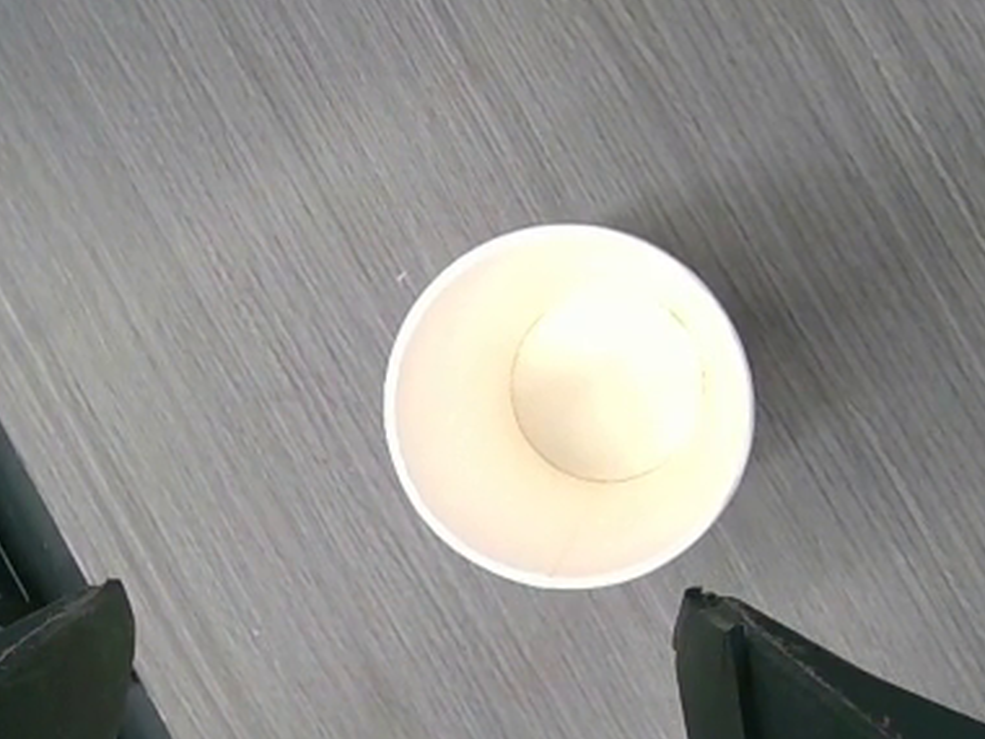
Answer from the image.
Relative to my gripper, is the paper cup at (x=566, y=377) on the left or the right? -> I'd say right.
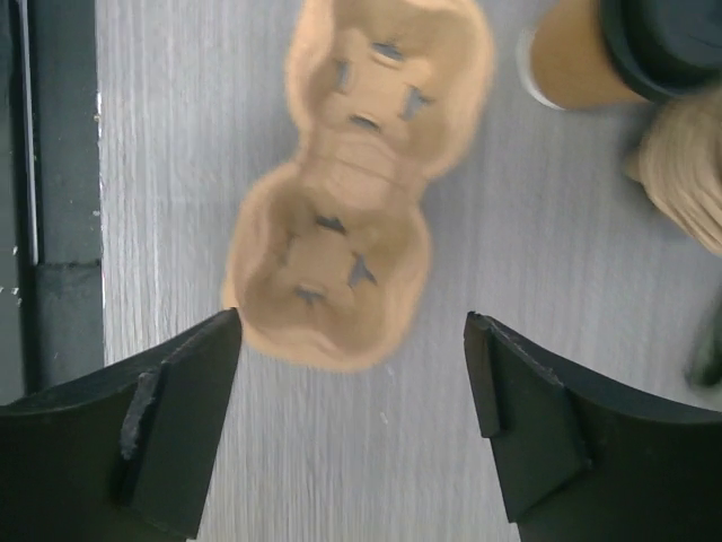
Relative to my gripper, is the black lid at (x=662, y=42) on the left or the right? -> I'd say right.
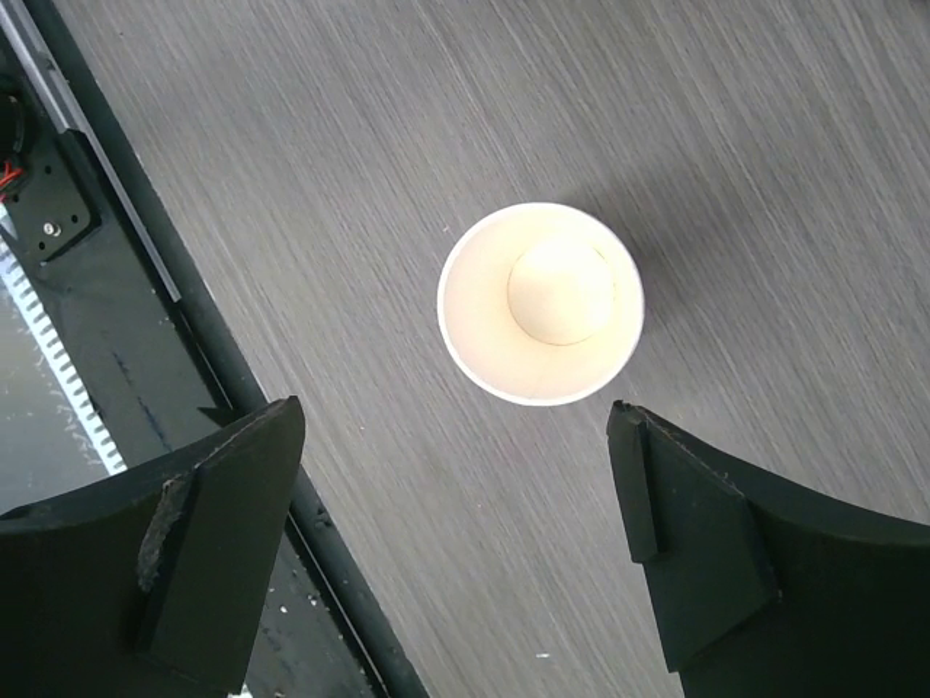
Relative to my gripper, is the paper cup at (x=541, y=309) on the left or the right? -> I'd say right.
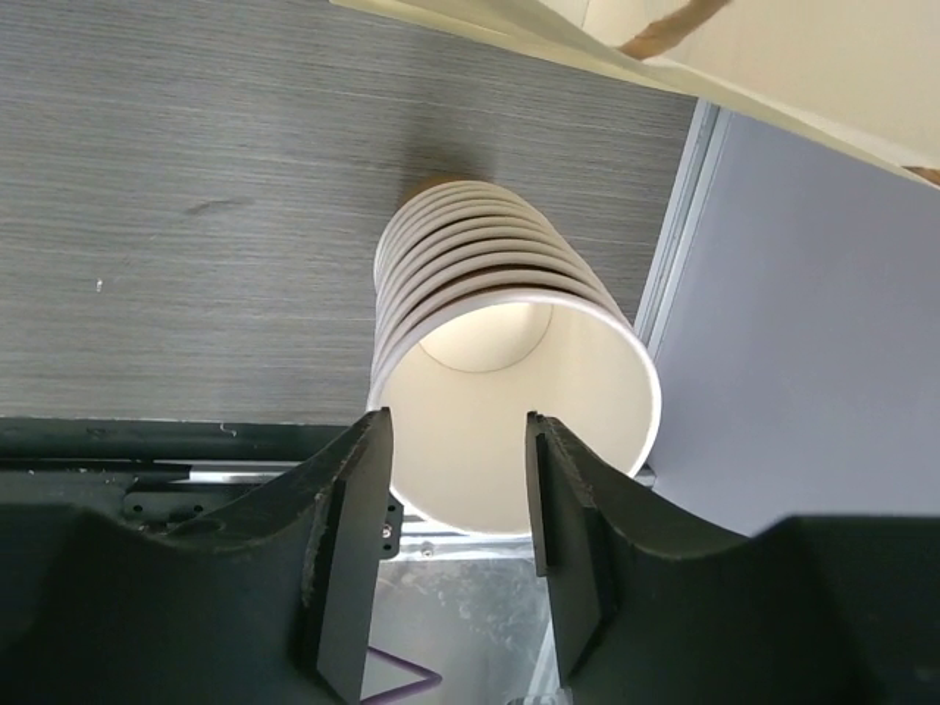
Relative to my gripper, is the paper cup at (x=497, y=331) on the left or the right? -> I'd say right.
